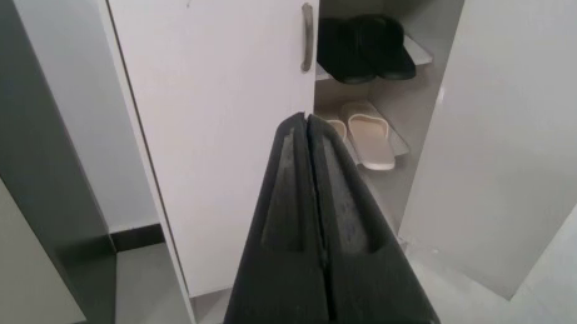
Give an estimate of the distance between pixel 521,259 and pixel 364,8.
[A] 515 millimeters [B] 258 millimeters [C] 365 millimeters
A
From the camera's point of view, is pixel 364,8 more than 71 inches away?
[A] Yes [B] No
B
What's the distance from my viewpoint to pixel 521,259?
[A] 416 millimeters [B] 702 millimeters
B
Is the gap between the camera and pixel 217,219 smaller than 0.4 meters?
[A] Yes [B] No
B
